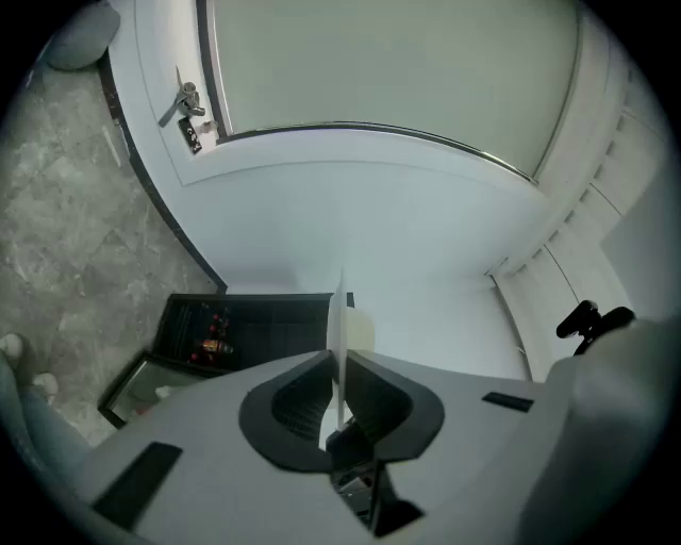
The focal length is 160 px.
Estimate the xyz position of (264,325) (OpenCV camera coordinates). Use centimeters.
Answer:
(-43.5, 30.5, 86.3)

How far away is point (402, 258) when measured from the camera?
1013 millimetres

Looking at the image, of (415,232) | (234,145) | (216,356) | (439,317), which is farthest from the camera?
(439,317)

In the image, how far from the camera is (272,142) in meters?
0.439

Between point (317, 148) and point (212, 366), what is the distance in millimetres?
1031

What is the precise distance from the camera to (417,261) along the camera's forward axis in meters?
1.050

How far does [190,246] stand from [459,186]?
147.7 centimetres

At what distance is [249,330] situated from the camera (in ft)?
2.749

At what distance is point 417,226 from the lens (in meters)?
0.803

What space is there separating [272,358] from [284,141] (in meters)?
0.999

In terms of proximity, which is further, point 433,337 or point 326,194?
point 433,337

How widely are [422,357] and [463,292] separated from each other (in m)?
0.736

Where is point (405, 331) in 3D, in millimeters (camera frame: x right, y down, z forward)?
(481, 425, 1077)

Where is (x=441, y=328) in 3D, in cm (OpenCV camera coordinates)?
(79.3, 43.4, 109.8)

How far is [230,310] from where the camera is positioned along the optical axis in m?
0.719

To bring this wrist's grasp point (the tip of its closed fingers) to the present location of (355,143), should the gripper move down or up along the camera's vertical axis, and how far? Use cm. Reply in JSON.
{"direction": "up", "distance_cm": 50.8}

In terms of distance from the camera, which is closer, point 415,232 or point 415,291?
point 415,232

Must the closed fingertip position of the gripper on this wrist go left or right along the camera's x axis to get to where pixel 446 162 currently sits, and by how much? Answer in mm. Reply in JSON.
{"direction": "right", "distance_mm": 438}

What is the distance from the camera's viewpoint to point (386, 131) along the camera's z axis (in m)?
0.465

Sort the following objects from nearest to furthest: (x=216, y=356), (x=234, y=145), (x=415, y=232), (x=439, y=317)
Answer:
(x=234, y=145), (x=216, y=356), (x=415, y=232), (x=439, y=317)

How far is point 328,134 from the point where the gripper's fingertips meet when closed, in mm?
625

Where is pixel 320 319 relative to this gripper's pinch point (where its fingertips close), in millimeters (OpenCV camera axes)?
(-109, 204, 748)

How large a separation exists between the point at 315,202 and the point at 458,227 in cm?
83.2

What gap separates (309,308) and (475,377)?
2.373 ft

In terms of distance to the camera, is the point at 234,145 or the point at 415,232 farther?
the point at 415,232

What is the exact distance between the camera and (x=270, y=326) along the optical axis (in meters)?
0.865

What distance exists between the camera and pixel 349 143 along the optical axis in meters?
0.472
